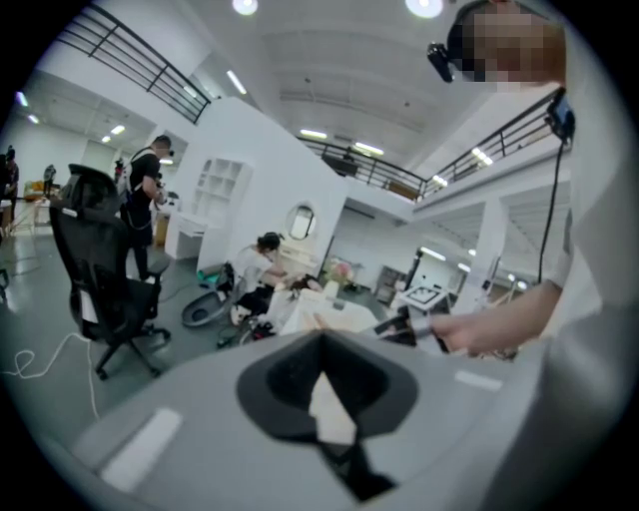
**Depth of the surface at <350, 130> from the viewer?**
5.11 m.

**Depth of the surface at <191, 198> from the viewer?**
2.19 m.

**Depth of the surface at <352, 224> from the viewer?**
4.70 m.

